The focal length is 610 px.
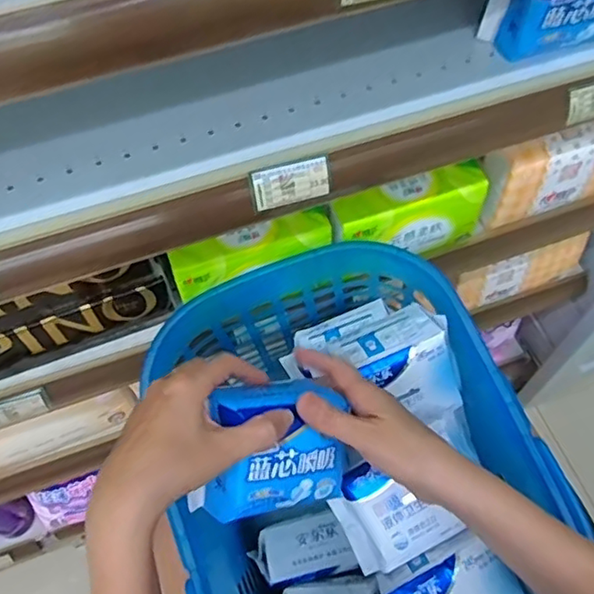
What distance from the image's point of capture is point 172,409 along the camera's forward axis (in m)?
0.385

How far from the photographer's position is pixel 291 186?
1.541 feet

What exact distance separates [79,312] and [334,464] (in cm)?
27.7

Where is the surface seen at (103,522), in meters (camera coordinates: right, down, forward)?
(-0.113, 0.132, 0.345)

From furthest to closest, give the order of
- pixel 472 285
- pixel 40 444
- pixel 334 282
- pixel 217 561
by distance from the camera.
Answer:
pixel 472 285 > pixel 40 444 > pixel 334 282 > pixel 217 561

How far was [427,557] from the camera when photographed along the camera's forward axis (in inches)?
18.55

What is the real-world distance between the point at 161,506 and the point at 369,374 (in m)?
0.221

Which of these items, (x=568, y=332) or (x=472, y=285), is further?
(x=568, y=332)

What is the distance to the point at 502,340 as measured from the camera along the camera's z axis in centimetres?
106.6

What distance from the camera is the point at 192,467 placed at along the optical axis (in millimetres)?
372

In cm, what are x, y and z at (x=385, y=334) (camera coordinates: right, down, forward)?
(7.9, 3.4, 53.8)

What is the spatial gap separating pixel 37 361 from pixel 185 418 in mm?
275

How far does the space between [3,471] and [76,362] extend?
0.240 m

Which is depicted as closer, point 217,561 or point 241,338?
point 217,561

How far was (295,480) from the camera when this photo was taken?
0.427 m

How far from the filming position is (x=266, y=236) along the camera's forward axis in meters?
0.562

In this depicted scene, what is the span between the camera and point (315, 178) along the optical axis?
0.473 metres

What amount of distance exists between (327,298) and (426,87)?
8.78 inches

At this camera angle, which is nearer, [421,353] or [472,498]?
[472,498]

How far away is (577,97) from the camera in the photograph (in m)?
0.512

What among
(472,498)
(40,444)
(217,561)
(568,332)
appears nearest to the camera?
(472,498)

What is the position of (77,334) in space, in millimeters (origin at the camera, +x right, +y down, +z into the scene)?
(-208, 37, 575)
